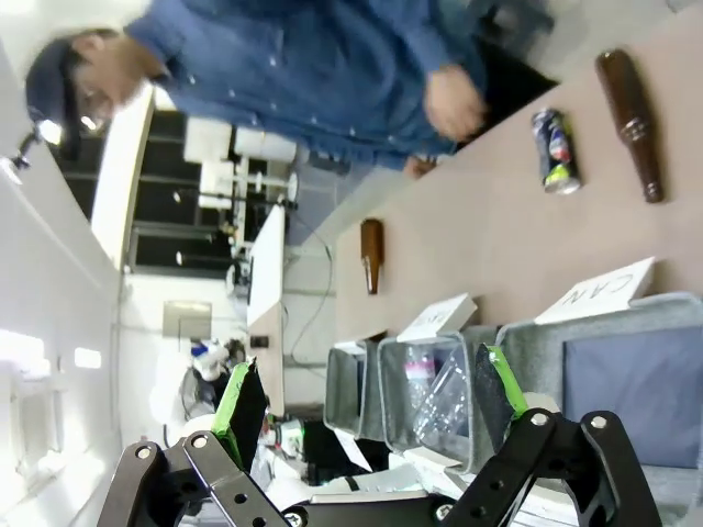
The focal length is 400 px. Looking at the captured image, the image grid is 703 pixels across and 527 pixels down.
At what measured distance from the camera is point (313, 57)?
1.948 feet

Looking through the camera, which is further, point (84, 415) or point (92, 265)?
point (92, 265)

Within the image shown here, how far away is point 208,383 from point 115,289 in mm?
5345

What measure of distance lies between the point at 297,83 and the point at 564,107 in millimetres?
431

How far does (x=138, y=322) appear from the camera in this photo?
5.367 meters

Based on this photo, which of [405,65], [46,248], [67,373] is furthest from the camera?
[67,373]

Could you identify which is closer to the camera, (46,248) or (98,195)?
(46,248)

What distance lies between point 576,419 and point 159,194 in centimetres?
654.4

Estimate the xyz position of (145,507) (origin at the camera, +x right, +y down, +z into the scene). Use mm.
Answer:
(-51, 59, 78)

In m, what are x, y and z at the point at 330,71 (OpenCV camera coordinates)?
(-0.036, -0.336, 0.617)

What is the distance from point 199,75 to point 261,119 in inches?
5.94

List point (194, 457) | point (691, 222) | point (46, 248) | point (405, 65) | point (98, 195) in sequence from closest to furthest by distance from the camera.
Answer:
point (194, 457)
point (691, 222)
point (405, 65)
point (46, 248)
point (98, 195)

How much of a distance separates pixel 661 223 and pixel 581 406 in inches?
9.89

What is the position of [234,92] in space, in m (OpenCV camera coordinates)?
(-0.209, -0.318, 0.645)

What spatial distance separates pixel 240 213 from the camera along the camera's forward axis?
480.4cm

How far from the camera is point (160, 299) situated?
559.2 centimetres

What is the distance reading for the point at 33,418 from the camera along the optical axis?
2069 mm

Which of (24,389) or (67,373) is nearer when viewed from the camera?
(24,389)

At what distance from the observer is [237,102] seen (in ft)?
2.189

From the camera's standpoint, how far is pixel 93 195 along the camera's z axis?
5068 mm

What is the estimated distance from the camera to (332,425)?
0.993 metres

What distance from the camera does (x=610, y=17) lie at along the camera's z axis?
1.055 meters

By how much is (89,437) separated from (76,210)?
2.339 meters
